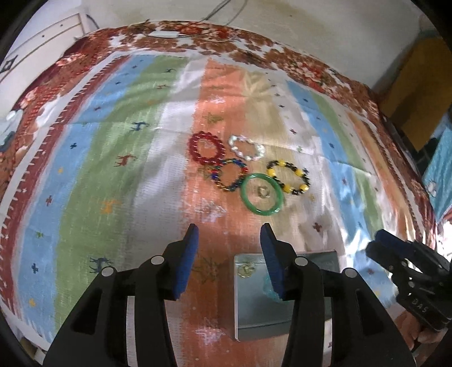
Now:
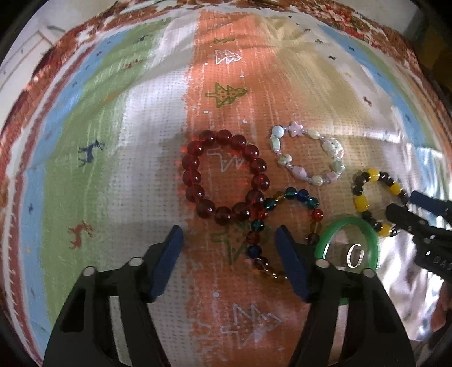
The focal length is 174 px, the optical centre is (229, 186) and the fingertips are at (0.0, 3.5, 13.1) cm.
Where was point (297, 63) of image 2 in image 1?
[255, 108]
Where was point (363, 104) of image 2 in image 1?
[288, 132]
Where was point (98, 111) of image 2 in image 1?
[145, 107]
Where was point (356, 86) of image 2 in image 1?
[288, 123]
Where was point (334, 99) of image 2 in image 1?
[268, 128]
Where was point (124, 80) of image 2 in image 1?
[158, 95]
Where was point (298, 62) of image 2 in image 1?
[255, 107]
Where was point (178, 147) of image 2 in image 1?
[188, 135]
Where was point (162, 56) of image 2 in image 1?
[181, 88]
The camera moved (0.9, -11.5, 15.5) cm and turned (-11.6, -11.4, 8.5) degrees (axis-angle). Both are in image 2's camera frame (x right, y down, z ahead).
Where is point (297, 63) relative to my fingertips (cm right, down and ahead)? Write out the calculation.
Match in image 1: (255, 108)
Lens distortion: too large to triangulate
Estimated depth ≈ 18.3 cm
Right of the camera ≈ 9.6 cm
Down from the camera ≈ -17.2 cm
From the fingertips = (right, down, depth) - fingertips = (9.6, -17.2, 18.3) - (0.0, 3.5, 13.1) = (9.6, -20.7, 5.2) cm
Between the fingers? no
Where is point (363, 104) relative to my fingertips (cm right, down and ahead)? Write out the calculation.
Match in image 1: (288, 132)
Lens distortion: too large to triangulate
Estimated depth ≈ 15.9 cm
Right of the camera ≈ 17.9 cm
Down from the camera ≈ -11.0 cm
From the fingertips = (right, down, depth) - fingertips = (17.9, -11.0, 15.9) - (0.0, 3.5, 13.1) = (17.9, -14.5, 2.8) cm
Between the fingers? no
